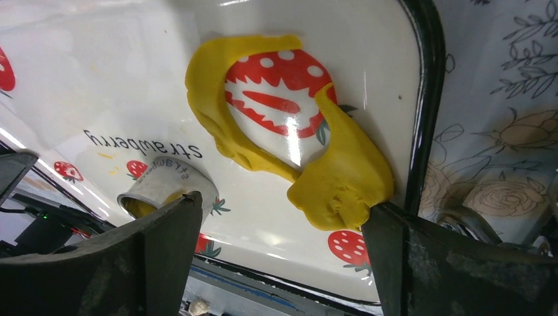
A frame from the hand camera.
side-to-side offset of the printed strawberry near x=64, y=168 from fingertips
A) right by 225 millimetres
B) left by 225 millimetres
B) left by 225 millimetres
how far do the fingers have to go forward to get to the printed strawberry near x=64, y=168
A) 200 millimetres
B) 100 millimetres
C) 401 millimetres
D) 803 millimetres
B) 100 millimetres
